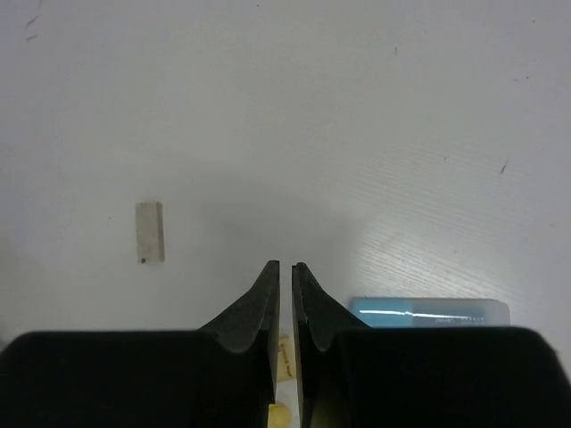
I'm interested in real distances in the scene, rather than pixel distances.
**Question:** distance from the spot at pixel (455, 81) to the spot at pixel (21, 224)? A rough figure will do.
**Answer:** About 42 centimetres.

**Question:** Using depth, how far is the spot at pixel (321, 310) from the spot at pixel (557, 245)? A rough figure will do.
**Answer:** About 27 centimetres.

**Question:** For this image, determine the depth of the spot at pixel (321, 310). A rough figure will do.
**Answer:** About 9 centimetres.

